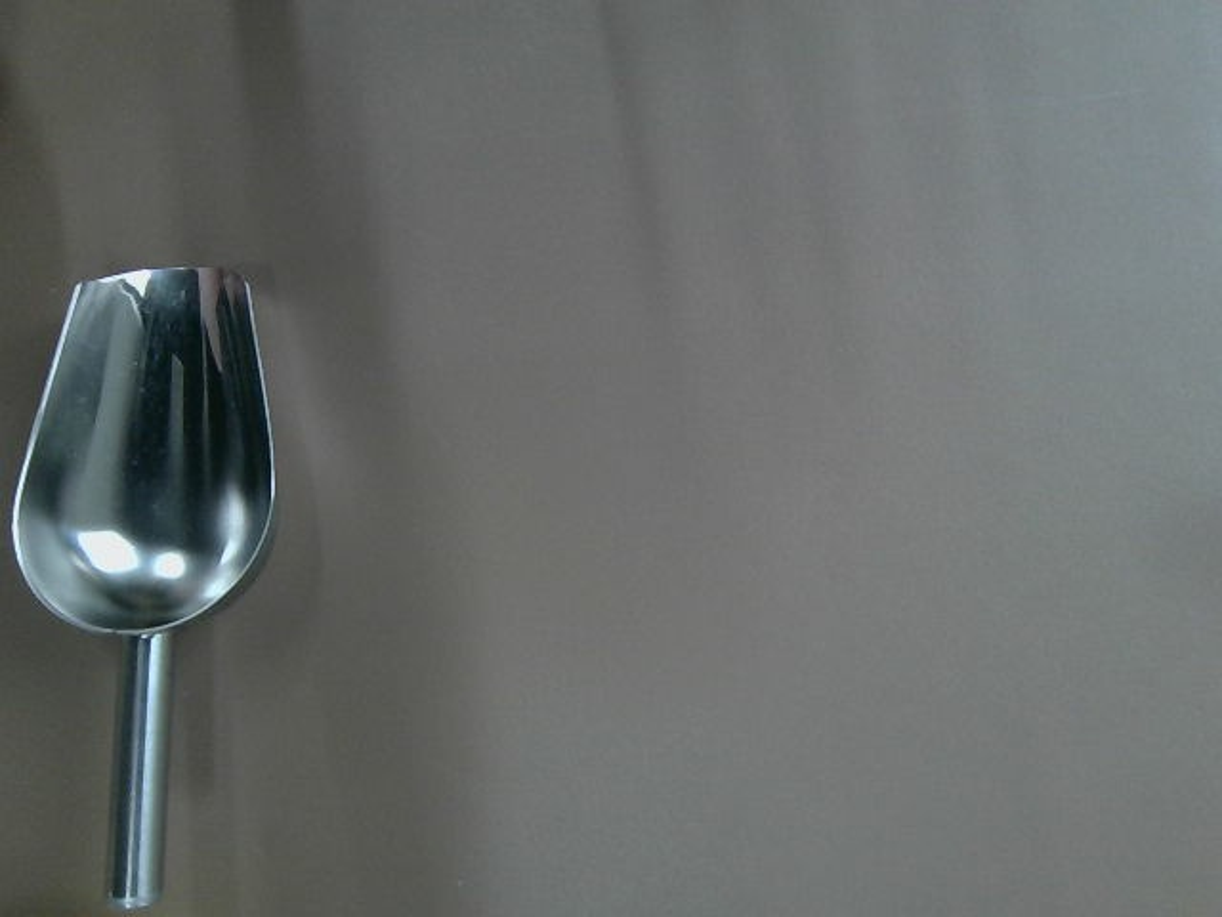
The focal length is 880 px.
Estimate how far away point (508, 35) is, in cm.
36.8
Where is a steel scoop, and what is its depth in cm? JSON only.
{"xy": [155, 480], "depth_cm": 34.1}
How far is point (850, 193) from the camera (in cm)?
36.5
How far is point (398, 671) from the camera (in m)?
0.365
